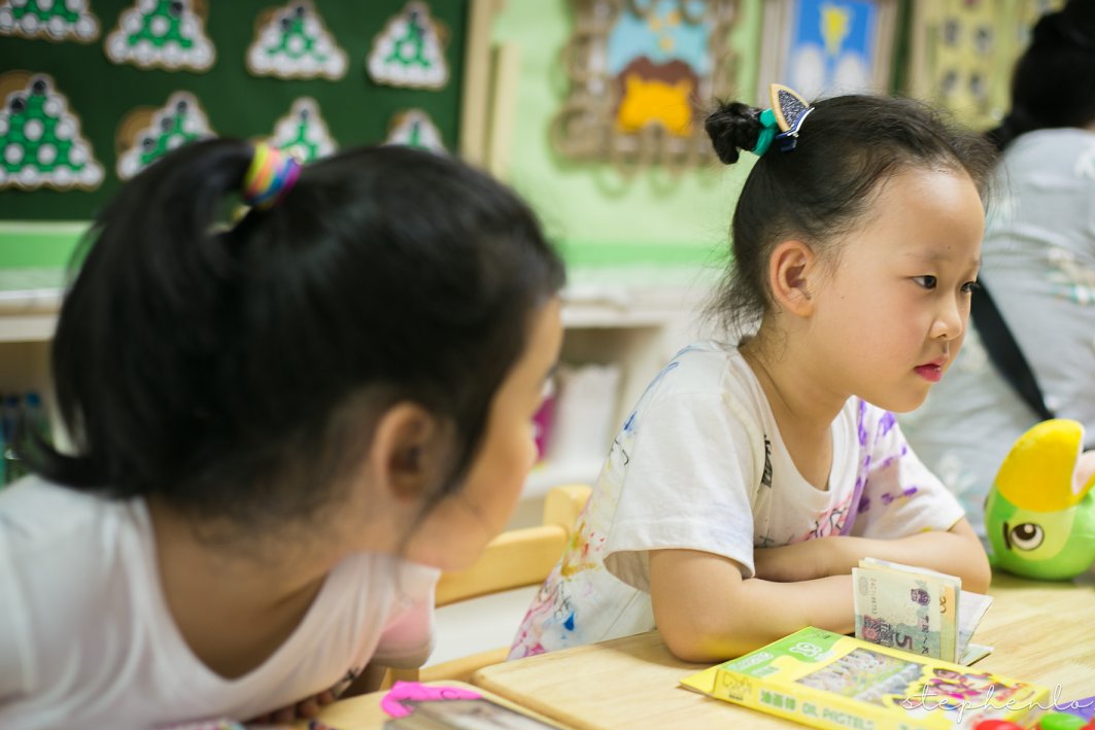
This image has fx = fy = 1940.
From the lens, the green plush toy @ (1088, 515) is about 4.4 ft away.
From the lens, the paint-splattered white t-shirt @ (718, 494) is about 3.8 ft away.
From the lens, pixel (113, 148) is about 5.8 ft away.
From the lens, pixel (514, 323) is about 3.1 ft away.
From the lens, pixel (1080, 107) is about 5.5 ft away.
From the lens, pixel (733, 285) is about 4.2 ft away.
